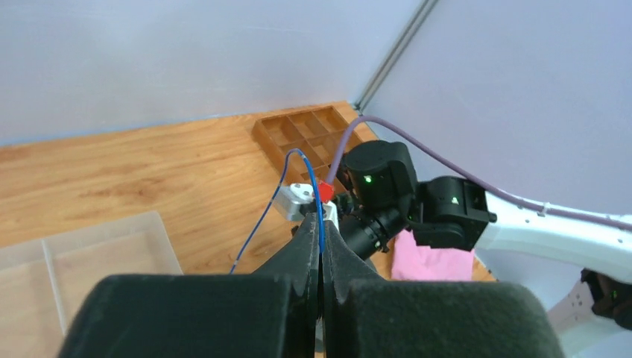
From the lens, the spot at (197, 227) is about 23.1in away.
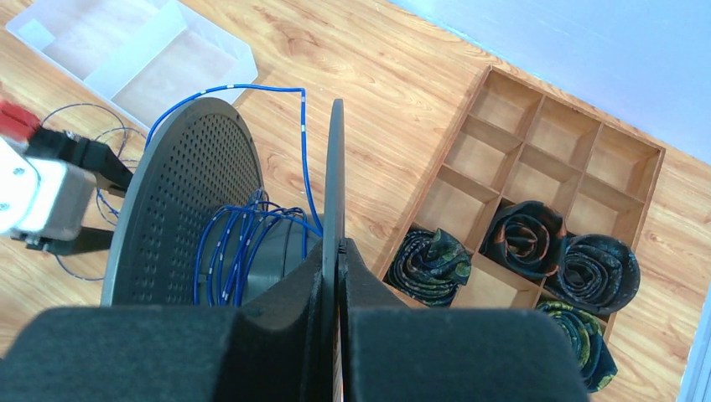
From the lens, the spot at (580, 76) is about 20.6in away.
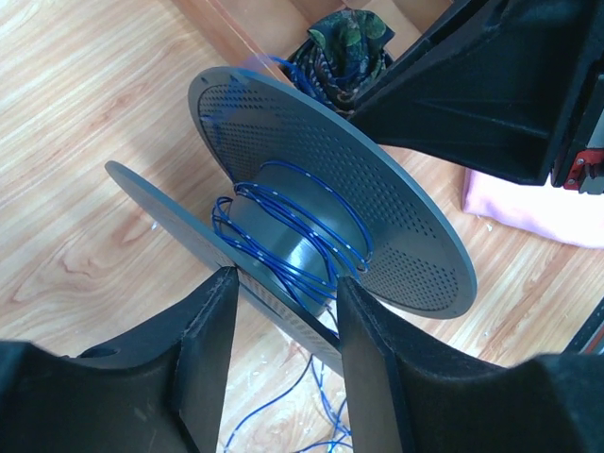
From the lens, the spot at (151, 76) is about 12.7in away.
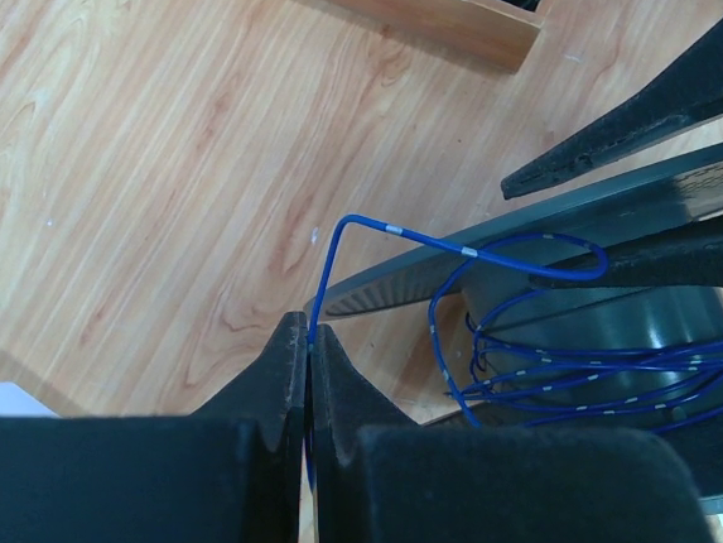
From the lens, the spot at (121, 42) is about 13.1in away.
